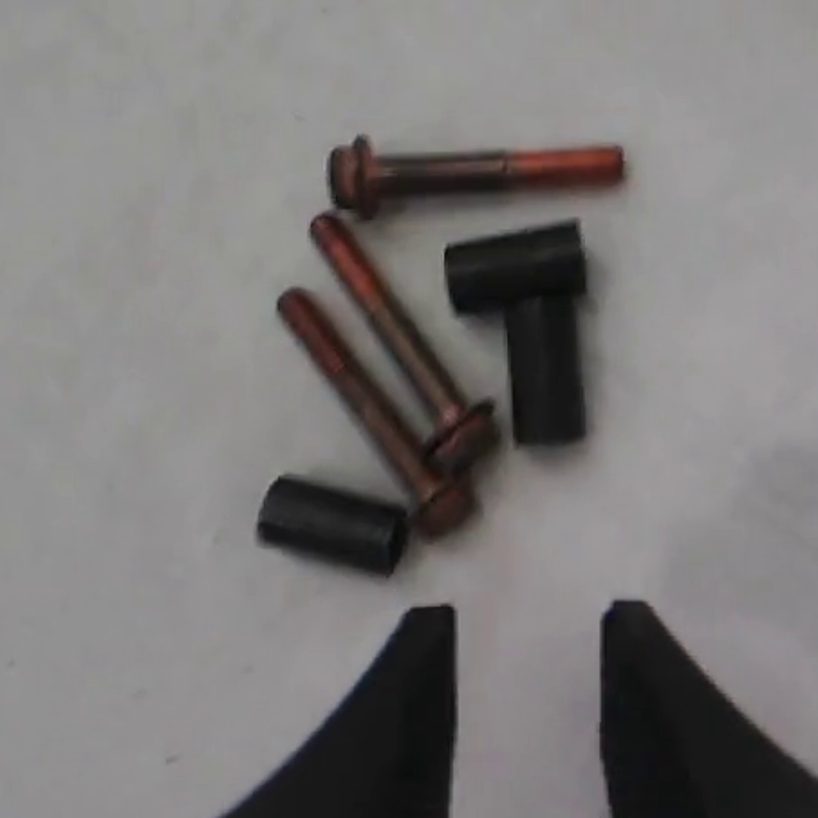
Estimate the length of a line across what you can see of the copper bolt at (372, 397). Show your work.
True span ≈ 7.3 cm
Edge pixels: (305, 291), (456, 527)
Span in pixels = √((456 − 305)² + (527 − 291)²) = 280 px
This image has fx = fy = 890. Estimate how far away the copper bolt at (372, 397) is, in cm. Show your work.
Distance = focal length × true span ÷ span in pixels = 890 × 7.3 ÷ 280 = 23.2 cm
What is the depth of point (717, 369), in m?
0.223
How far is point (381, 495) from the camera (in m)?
0.229
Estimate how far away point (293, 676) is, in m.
0.229
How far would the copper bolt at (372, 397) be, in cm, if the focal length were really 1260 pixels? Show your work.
Distance = focal length × true span ÷ span in pixels = 1260 × 7.3 ÷ 280 = 32.9 cm
